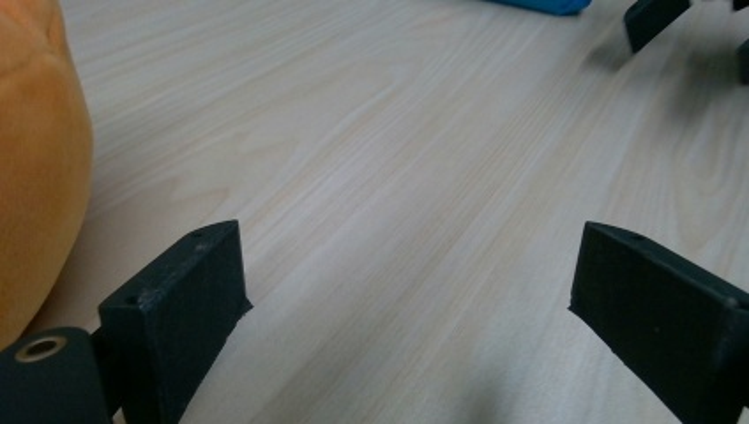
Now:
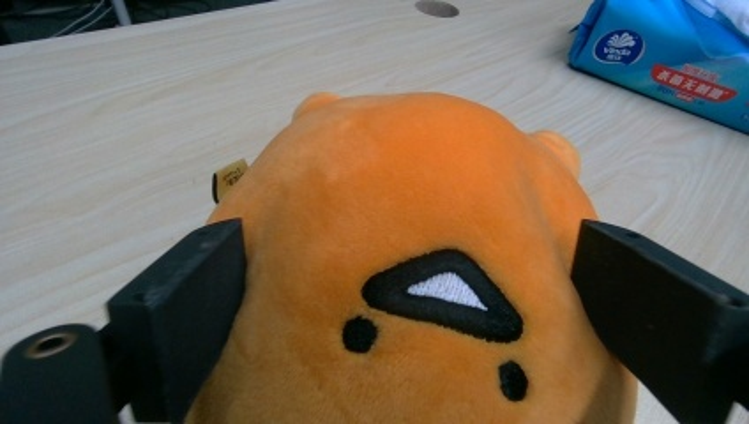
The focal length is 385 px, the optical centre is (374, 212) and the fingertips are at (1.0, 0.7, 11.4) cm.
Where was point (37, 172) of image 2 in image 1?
out of view
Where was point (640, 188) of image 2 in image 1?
[377, 75]
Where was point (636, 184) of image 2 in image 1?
[374, 72]
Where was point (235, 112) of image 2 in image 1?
out of view
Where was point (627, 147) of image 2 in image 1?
[378, 37]
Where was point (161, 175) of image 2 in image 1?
out of view
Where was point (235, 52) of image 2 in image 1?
out of view
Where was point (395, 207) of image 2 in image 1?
out of view
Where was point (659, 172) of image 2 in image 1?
[406, 56]
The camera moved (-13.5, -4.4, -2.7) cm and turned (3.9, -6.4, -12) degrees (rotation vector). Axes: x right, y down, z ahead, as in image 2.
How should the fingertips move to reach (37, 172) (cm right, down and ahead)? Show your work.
Match in image 1: out of view, so can't triangulate
Depth by eye ≈ 20.5 cm
Right of the camera ≈ -18.1 cm
Down from the camera ≈ -2.2 cm
From the fingertips = (right, down, depth) − fingertips = (-18.1, -2.2, 20.5) − (1.0, 0.7, 11.4) = (-19.1, -2.9, 9.1) cm
Between the fingers? no
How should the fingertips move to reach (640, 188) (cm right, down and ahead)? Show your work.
Match in image 1: (377, 75)
Lens distortion: small
With the camera's turn undone = (377, 75) rotated by (-3.9, 6.4, 12) degrees = (445, 110)
Shift in x = 445 − 640 = -195 px
Pixels from centre = 445 − 374 = 71 px
Depth = (focal length × move right − pixels from centre × move ahead) / shift = (385 × (-13.5) − 71 × (-2.7)) / (-195) = (-5197.5 − (-191.7)) / (-195) = -5005.8 / (-195) = 25.7 cm
Right of the camera = (x − centre x) × depth / focal length = (640 − 374) × 25.7 / 385 = 17.8 cm
Down from the camera = (y − centre y) × depth / focal length = (188 − 212) × 25.7 / 385 = -1.6 cm
From the fingertips = (right, down, depth) − fingertips = (17.8, -1.6, 25.7) − (1.0, 0.7, 11.4) = (16.8, -2.3, 14.3) cm
Between the fingers? no
